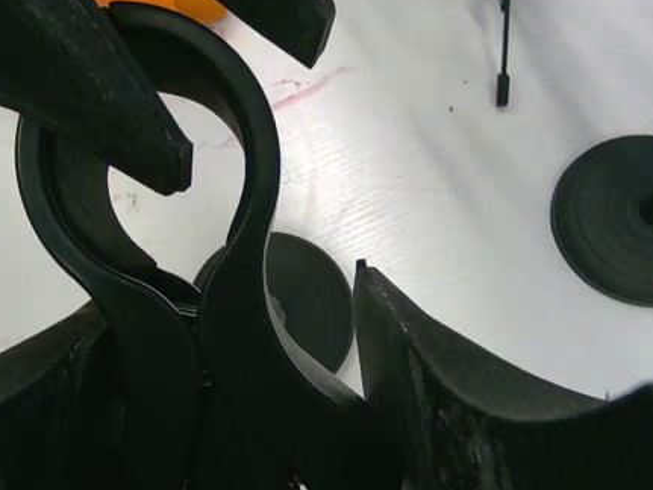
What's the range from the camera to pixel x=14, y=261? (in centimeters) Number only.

43.9

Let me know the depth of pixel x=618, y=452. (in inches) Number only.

1.7

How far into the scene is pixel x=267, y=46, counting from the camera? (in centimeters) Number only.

45.7

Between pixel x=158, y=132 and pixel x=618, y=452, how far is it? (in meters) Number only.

0.065

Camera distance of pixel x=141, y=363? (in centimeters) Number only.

9.8

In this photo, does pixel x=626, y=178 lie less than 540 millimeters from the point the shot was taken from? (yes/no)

yes

